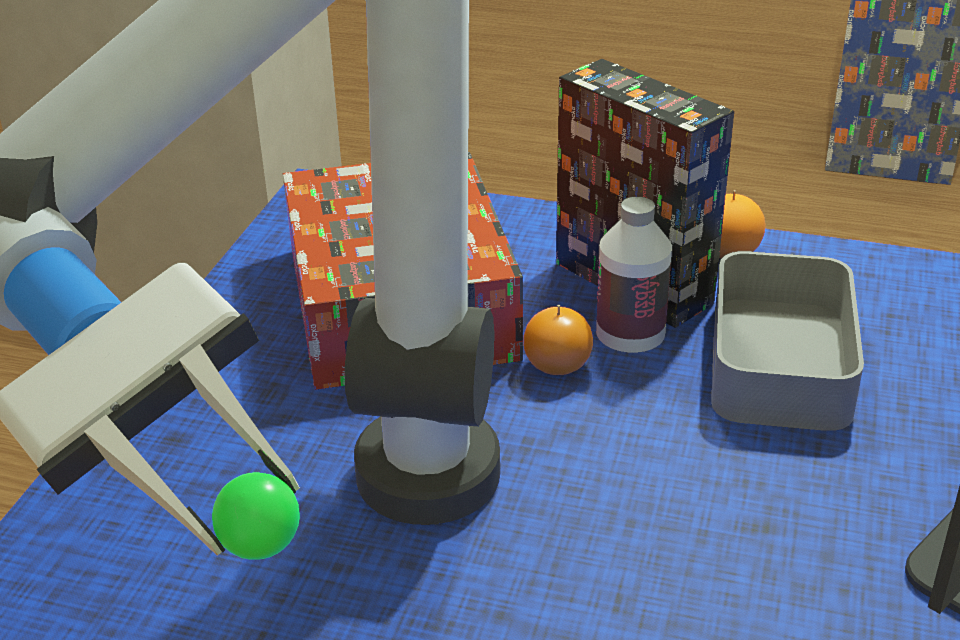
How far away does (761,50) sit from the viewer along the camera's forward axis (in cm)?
405.3

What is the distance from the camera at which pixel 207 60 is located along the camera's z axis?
790mm

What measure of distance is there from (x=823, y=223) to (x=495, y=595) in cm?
241.5

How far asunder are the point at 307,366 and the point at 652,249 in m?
0.34

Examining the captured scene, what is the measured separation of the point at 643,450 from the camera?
110.4cm

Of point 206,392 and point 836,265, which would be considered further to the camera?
point 836,265

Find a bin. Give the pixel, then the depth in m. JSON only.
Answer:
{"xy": [786, 336], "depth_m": 1.229}

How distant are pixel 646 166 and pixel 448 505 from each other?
37.7 cm

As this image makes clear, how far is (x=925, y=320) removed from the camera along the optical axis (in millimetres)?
1252

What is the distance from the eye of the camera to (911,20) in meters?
3.12

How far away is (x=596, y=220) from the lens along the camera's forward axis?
1270 mm

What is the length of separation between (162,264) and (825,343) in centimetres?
165.4

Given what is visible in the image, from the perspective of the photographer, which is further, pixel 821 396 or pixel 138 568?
pixel 821 396

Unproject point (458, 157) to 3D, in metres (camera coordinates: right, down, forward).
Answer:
(-0.015, -0.115, 0.914)

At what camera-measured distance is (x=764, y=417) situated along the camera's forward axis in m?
1.12

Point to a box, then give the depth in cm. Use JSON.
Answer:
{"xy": [647, 159], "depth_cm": 118.1}

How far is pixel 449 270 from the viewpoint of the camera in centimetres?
94.6

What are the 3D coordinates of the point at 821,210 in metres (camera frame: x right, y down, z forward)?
(0.860, -0.276, 3.244)
